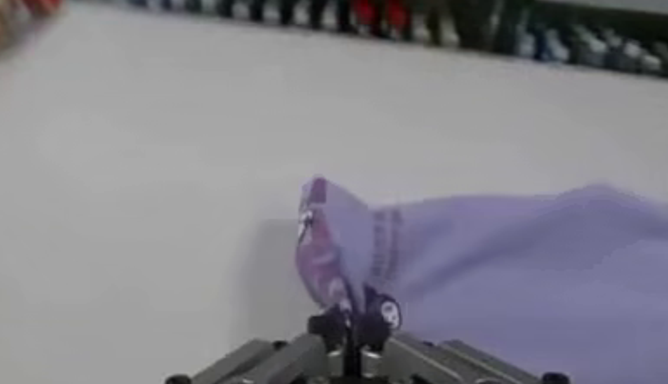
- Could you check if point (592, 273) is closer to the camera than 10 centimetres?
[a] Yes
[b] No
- [b] No
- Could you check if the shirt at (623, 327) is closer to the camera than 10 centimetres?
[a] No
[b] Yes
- [a] No
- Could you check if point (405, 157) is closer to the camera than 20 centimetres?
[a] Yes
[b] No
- [b] No
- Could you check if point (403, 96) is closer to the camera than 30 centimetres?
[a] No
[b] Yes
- [a] No
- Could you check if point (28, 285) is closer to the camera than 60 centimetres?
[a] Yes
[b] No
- [a] Yes
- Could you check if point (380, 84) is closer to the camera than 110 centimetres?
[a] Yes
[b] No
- [a] Yes
